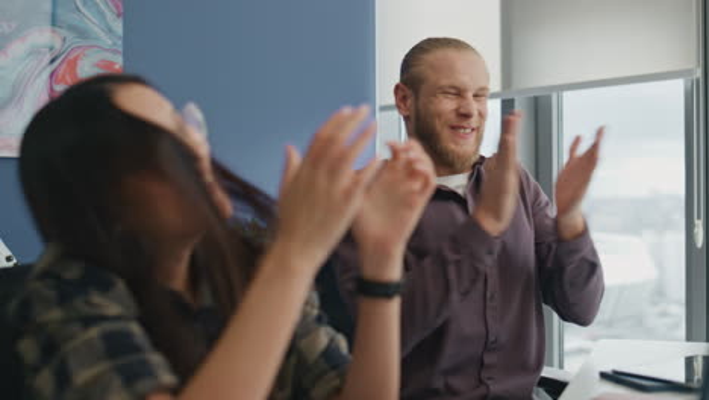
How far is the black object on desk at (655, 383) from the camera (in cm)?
126.0
